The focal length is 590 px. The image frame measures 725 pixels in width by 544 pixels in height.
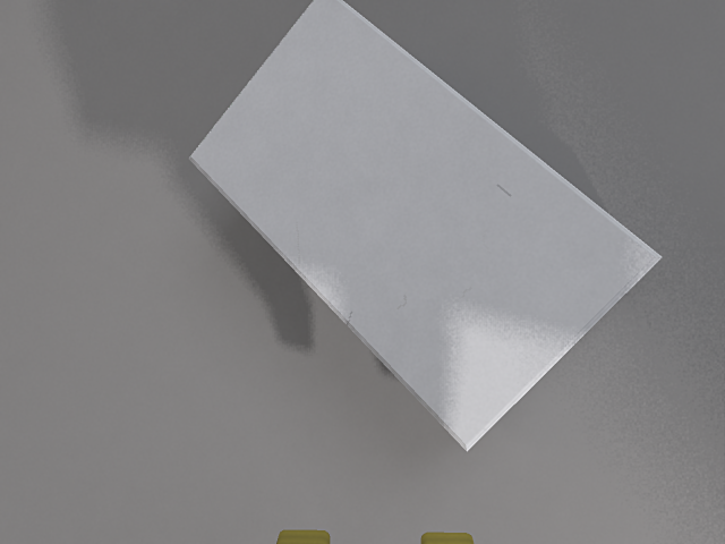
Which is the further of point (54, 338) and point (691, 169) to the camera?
point (54, 338)

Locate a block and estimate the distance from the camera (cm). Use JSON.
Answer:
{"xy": [417, 218], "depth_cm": 11.3}

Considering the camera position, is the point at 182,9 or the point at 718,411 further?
the point at 182,9

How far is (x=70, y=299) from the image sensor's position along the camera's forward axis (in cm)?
18.2

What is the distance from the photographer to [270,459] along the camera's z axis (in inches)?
6.08

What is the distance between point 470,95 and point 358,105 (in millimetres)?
39

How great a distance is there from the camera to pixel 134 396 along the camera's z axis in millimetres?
171

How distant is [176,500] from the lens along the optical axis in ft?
0.535

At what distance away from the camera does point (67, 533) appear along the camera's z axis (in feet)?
0.573

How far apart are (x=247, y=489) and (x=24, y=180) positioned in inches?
4.86

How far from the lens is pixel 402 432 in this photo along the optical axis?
0.143 metres

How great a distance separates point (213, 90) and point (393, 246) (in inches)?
3.48

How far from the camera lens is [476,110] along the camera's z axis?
0.365ft

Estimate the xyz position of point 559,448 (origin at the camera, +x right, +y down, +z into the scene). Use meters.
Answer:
(0.043, 0.039, 0.131)

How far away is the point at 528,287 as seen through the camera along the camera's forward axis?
0.344ft

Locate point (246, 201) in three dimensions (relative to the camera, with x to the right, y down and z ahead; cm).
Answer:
(-2.5, -1.5, 12.6)

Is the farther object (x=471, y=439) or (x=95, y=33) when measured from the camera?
(x=95, y=33)

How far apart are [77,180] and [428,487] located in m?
0.139
